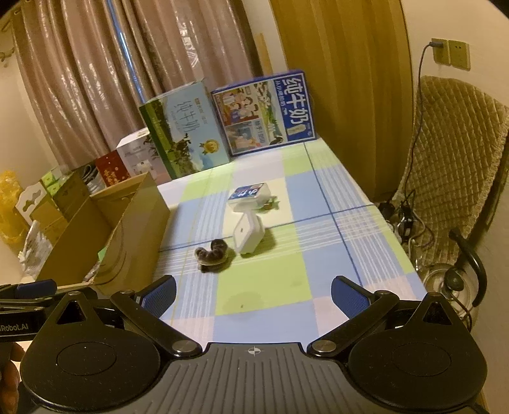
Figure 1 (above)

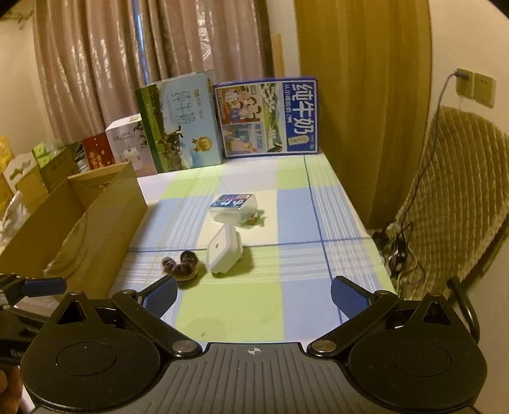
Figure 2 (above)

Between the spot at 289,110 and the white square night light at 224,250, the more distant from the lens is the spot at 289,110.
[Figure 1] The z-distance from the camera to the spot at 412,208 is 736 mm.
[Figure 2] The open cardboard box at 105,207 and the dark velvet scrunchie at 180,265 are 179 mm apart.
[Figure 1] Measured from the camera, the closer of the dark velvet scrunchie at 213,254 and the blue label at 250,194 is the dark velvet scrunchie.
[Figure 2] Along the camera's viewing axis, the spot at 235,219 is 440 mm out.
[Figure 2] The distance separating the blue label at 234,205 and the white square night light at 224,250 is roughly 115 mm.
